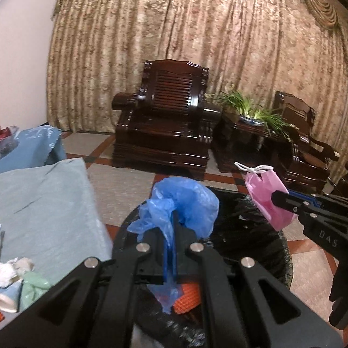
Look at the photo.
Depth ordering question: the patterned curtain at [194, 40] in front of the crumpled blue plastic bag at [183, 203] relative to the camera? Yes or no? no
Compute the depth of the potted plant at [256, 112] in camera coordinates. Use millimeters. 1383 mm
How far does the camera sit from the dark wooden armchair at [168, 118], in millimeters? 1687 mm
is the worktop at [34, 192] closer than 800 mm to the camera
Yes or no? yes
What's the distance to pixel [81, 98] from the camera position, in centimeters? 179.8 cm
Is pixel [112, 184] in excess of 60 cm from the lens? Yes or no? yes
